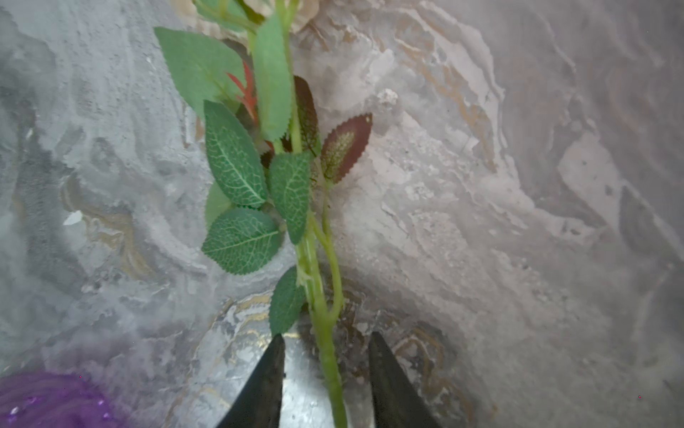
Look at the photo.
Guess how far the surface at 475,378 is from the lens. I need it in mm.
96 millimeters
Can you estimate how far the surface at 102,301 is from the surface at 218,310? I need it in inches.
2.7 inches
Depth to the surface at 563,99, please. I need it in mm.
100 millimeters
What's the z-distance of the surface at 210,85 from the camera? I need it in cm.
11.3 centimeters
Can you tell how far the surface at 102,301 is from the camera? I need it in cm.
12.7 centimeters
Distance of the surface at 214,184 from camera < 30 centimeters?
yes
